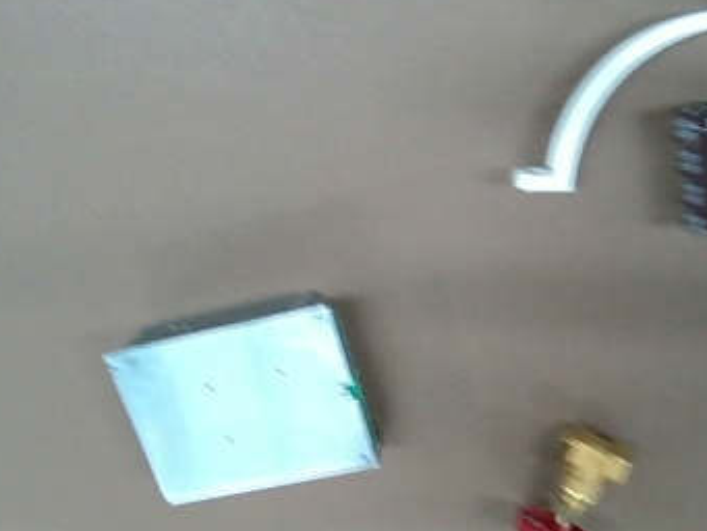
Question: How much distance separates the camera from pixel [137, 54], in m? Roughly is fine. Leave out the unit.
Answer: 0.44

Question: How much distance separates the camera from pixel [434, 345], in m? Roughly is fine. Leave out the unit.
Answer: 0.46

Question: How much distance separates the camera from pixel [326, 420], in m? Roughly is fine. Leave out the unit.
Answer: 0.45

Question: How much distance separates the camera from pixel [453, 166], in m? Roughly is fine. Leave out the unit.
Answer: 0.43

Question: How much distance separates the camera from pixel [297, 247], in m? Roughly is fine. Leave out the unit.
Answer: 0.46

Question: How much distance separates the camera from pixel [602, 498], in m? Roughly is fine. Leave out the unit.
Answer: 0.48

